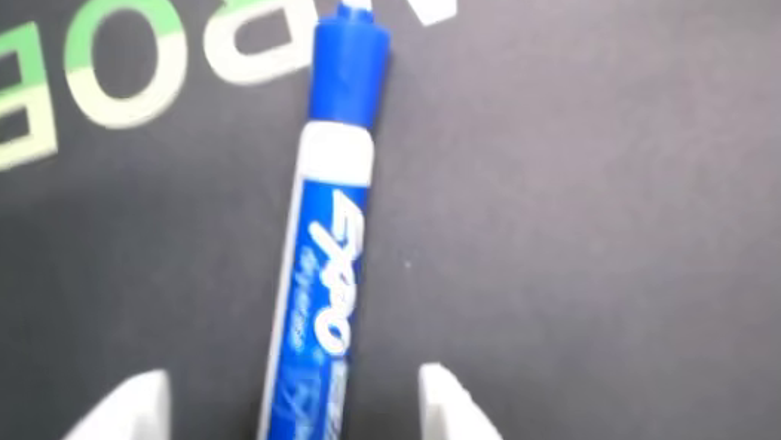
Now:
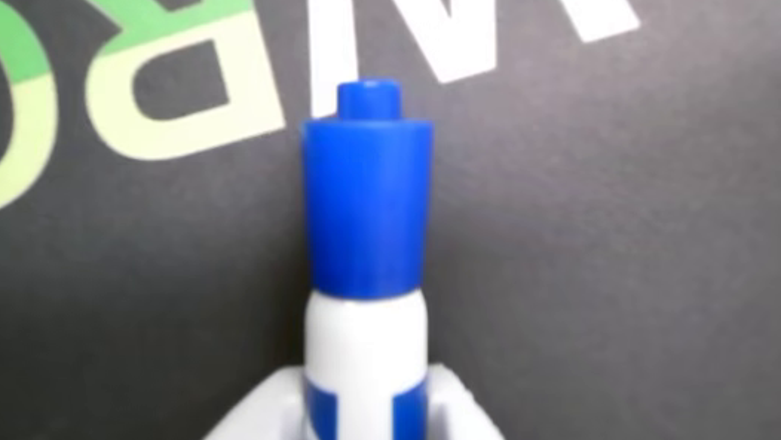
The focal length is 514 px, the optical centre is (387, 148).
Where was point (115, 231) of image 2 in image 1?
[220, 127]
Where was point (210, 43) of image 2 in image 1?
[281, 8]
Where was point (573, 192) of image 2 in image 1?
[506, 86]
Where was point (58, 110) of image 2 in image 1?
[186, 53]
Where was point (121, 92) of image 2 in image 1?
[225, 40]
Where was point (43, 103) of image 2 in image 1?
[178, 49]
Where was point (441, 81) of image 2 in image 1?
[424, 24]
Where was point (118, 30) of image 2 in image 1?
[224, 2]
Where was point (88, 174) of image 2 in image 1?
[204, 92]
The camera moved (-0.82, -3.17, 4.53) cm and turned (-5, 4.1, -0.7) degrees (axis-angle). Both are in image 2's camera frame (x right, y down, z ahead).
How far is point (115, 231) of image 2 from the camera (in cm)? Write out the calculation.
In image 1: (220, 127)
Lens distortion: small
Without the rotation = (220, 127) rotated by (5, -4.1, 0.7) degrees = (177, 78)
Disparity in y = 78 - 231 = -153 px
Pixels from centre = 78 - 148 = -70 px
Depth = (focal length * move down - pixels from centre * move ahead) / disparity = (514 * (-3.17) - (-70) * 4.53) / (-153) = (-1629.38 - (-317.1)) / (-153) = -1312.28 / (-153) = 8.6 cm
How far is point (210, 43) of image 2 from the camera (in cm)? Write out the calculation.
In image 1: (281, 8)
Lens distortion: small
Without the rotation = (281, 8) rotated by (5, -4.1, 0.7) degrees = (240, -46)
Disparity in y = -46 - 43 = -89 px
Pixels from centre = -46 - 148 = -194 px
Depth = (focal length * move down - pixels from centre * move ahead) / disparity = (514 * (-3.17) - (-194) * 4.53) / (-89) = (-1629.38 - (-878.82)) / (-89) = -750.56 / (-89) = 8.4 cm
